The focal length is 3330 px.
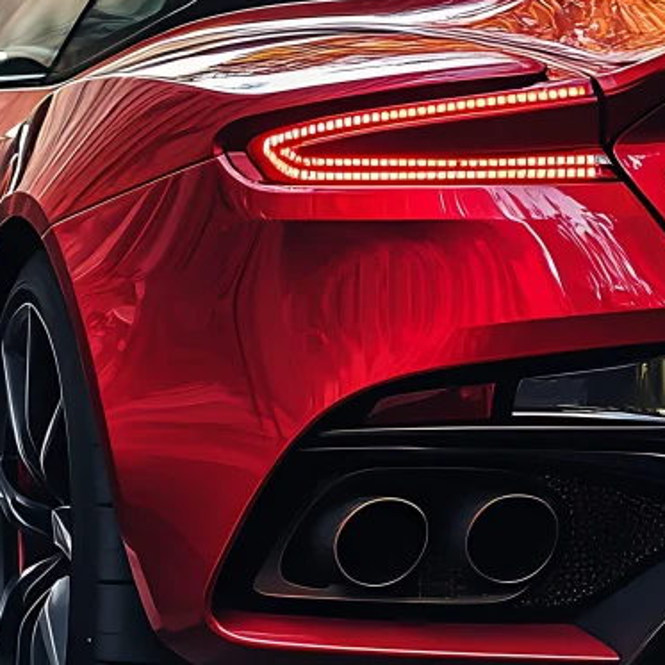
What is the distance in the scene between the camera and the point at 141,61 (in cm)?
456

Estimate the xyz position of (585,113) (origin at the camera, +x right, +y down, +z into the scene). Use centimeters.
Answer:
(30, -26, 392)

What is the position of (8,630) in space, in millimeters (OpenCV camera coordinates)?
(-461, 423, 4735)

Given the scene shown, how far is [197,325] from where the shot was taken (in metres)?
4.09

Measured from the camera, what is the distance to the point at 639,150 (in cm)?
391

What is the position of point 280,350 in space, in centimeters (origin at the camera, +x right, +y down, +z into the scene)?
(-6, 2, 397)

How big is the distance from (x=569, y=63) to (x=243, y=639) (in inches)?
31.4

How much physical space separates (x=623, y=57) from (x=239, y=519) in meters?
0.72

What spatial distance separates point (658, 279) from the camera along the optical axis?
388 centimetres

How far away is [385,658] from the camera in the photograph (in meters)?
3.99

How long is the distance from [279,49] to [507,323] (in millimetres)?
616

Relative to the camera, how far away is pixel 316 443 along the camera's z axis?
13.0 ft

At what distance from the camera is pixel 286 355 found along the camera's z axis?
3966mm

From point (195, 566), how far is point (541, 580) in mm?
420

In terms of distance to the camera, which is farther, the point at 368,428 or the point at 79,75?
the point at 79,75

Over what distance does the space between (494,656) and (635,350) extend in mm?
404

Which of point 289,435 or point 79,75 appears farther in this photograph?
point 79,75

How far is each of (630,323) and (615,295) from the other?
0.12ft

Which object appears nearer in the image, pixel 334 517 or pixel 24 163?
pixel 334 517

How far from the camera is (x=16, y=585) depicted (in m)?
4.71

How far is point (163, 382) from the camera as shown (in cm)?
415
